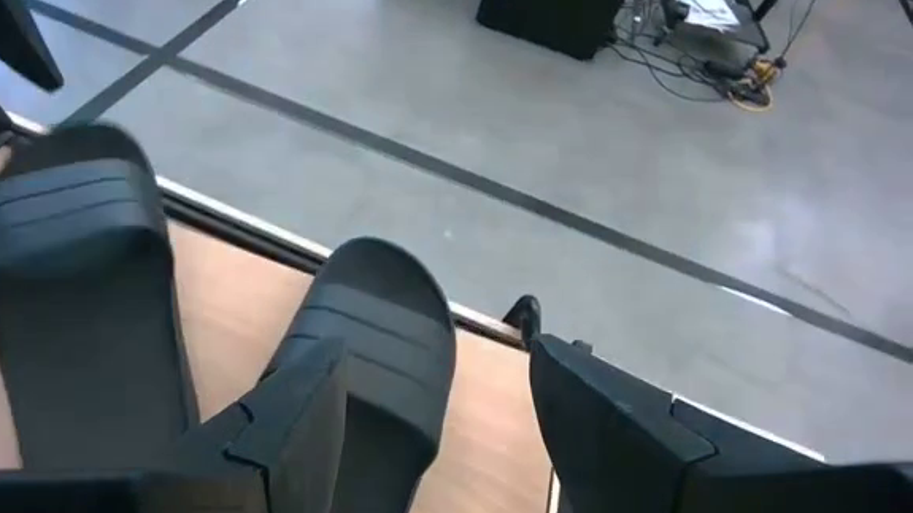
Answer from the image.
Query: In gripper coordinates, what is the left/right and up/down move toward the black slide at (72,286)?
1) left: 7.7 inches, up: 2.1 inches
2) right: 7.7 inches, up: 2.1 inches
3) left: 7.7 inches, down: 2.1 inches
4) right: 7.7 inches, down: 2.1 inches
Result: 3) left: 7.7 inches, down: 2.1 inches
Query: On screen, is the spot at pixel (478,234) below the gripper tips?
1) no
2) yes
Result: 1) no
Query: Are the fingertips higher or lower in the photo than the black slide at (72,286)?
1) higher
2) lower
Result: 2) lower
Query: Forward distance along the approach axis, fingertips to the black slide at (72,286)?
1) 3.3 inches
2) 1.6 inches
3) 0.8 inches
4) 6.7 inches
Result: 4) 6.7 inches
